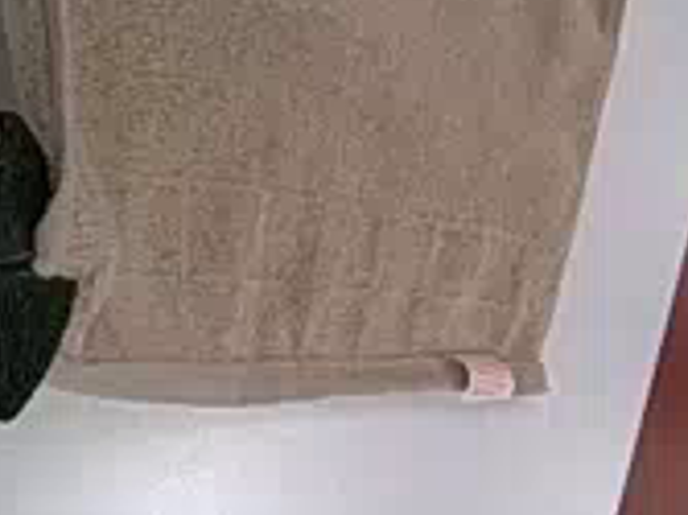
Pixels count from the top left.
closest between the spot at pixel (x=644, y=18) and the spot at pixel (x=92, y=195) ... spot at pixel (x=92, y=195)
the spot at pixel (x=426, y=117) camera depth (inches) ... 13.5
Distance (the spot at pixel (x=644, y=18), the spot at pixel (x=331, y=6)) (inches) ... 8.3
